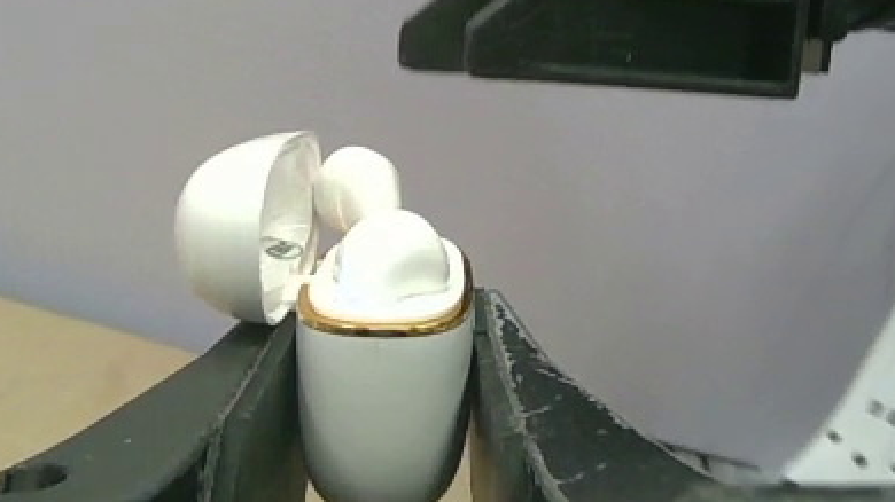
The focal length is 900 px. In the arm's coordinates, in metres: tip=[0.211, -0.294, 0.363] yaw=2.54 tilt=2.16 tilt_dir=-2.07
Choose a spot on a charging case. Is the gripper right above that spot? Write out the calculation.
Charging case: at (375, 406)
Spot straight below the gripper: (389, 308)
Error right in the picture ≈ 0.000 m
Error up in the picture ≈ -0.040 m
Picture right, in the arm's axes = (cos(yaw), sin(yaw)) = (cos(2.54), sin(2.54)) = (-0.824, 0.566)
Picture up, in the arm's axes = (-sin(yaw), cos(yaw)) = (-0.566, -0.824)
Move = error right · picture right + error up · picture up = 0.000 · (-0.824, 0.566) + (-0.040) · (-0.566, -0.824) = (0.023, 0.033) m
Goal = tip + move = (0.211, -0.294) + (0.023, 0.033) = (0.234, -0.261) m
Length of the move = √(0.023² + 0.033²) = 0.040 m
Lined up (within 0.02 m)? 0.040 ≥ 0.02, so no
